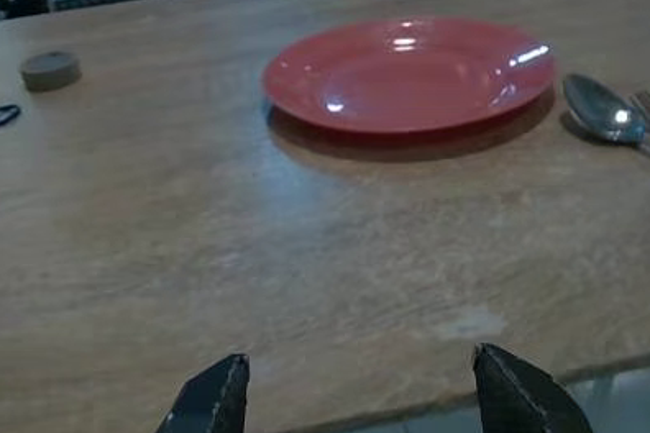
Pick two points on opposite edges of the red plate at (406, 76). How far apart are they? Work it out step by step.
True size ≈ 19.7 cm
Edge pixels: (265, 85), (553, 67)
Size in pixels = √((553 - 265)² + (85 - 67)²) = 289 px
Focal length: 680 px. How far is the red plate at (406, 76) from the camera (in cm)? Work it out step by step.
Depth = focal length · true size / size in pixels = 680 · 19.7 / 289 = 46.4 cm
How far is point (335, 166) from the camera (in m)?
0.410
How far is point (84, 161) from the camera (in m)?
0.454
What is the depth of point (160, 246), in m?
0.362
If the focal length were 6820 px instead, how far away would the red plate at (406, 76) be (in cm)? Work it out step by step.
Depth = focal length · true size / size in pixels = 6820 · 19.7 / 289 = 464.9 cm
